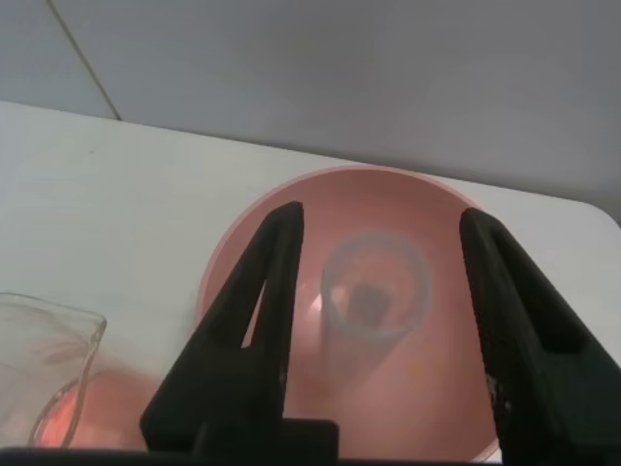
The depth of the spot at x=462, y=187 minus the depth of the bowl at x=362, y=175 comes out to 3.1 inches.
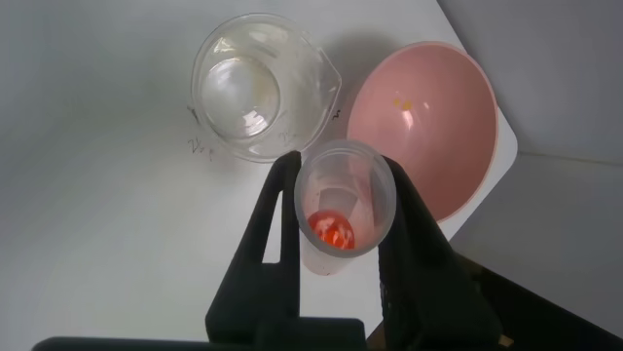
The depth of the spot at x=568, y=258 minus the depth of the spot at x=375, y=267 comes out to 6.2 inches.
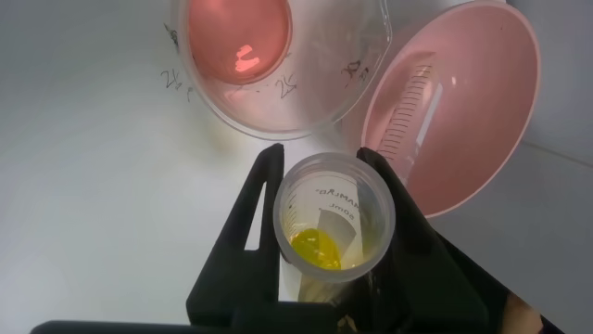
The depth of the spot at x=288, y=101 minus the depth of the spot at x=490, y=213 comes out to -11.5 inches.
